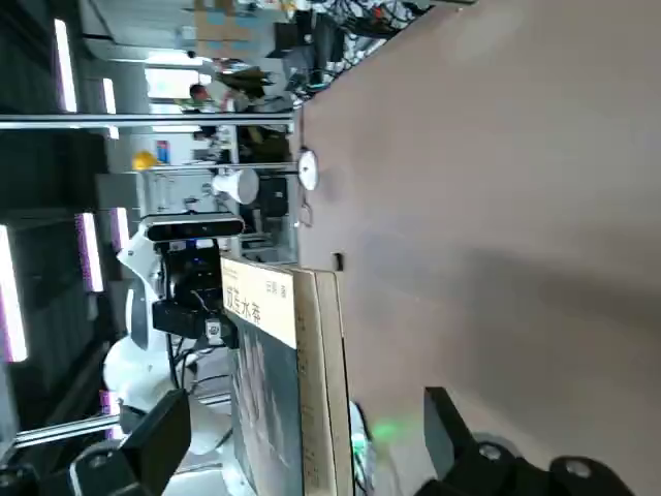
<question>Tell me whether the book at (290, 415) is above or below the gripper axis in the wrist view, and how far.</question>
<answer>Down 7.8 cm.</answer>
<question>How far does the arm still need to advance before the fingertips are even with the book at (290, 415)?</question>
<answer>12.0 cm.</answer>
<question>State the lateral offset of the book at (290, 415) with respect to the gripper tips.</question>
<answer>Left 2.1 cm.</answer>
